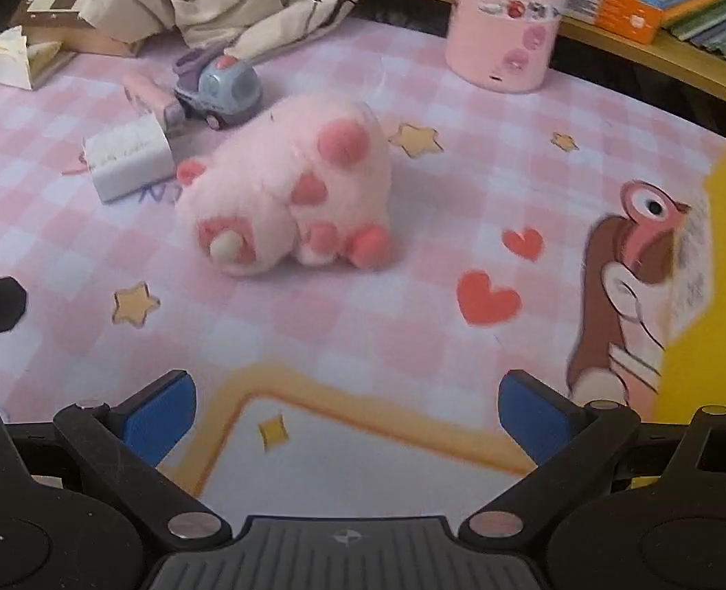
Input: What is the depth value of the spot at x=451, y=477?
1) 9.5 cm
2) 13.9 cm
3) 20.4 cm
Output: 3) 20.4 cm
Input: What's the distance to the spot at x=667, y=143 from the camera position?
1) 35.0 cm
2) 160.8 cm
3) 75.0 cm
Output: 1) 35.0 cm
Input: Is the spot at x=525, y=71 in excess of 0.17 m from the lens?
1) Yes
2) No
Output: 1) Yes
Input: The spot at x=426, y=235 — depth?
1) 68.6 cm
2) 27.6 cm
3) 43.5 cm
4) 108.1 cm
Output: 2) 27.6 cm
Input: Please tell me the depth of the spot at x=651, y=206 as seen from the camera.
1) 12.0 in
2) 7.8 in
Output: 1) 12.0 in
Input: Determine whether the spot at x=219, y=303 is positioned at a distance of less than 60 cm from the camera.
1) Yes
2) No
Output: 1) Yes
